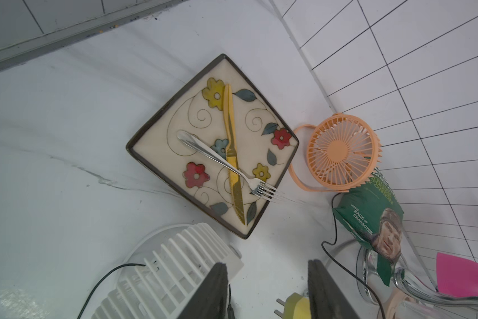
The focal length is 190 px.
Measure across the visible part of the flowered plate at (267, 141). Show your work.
Actual span ≈ 23.1 cm
Opposite edges: (170, 99), (278, 183)
Span in pixels = sqrt((278 - 170)^2 + (183 - 99)^2) = 137 px
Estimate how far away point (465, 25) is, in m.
0.303
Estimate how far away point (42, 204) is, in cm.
19.9
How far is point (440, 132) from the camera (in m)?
0.413
